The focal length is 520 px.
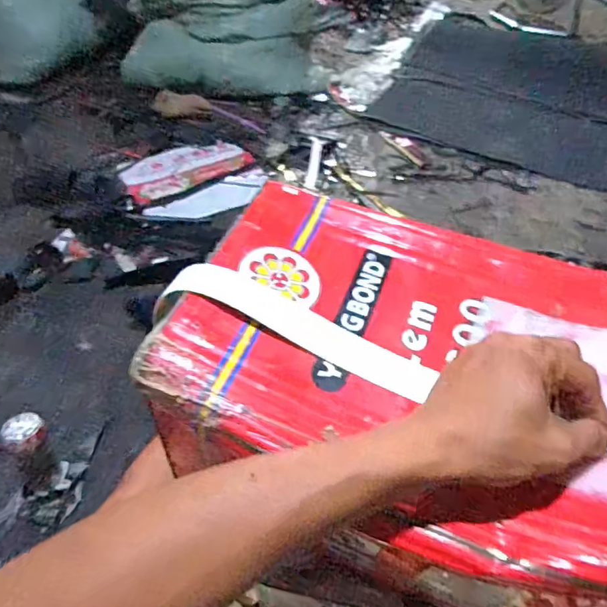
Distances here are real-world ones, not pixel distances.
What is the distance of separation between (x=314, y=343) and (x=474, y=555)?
0.169 m

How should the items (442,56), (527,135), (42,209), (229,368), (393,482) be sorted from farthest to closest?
1. (442,56)
2. (527,135)
3. (42,209)
4. (229,368)
5. (393,482)

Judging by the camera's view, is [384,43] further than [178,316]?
Yes

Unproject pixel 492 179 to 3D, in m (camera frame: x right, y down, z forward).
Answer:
(0.501, -0.329, 1.379)

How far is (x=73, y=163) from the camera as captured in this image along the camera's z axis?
140.2cm

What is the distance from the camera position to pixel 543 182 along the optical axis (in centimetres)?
135.8

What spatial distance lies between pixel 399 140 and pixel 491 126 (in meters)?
0.298

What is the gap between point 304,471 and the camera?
0.910 feet

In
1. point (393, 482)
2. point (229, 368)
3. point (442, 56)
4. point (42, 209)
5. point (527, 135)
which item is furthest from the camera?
point (442, 56)

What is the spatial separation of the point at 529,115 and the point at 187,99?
40.63 inches

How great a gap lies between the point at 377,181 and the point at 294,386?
3.428 feet

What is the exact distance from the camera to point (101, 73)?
5.506ft

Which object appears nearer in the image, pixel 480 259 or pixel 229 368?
pixel 229 368

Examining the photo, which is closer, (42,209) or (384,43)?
(42,209)

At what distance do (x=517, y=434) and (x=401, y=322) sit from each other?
0.141 meters

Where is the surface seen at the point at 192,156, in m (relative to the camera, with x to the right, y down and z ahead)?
(-0.301, -0.398, 1.390)

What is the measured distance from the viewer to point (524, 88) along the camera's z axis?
1.630 metres

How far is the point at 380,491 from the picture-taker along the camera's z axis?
27.9 centimetres

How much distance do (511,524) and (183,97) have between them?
5.066ft

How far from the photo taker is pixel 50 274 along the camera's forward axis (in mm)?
1075

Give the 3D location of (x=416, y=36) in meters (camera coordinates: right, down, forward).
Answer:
(0.416, -0.980, 1.895)

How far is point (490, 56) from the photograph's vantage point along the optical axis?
68.91 inches

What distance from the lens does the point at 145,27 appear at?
1.547 metres
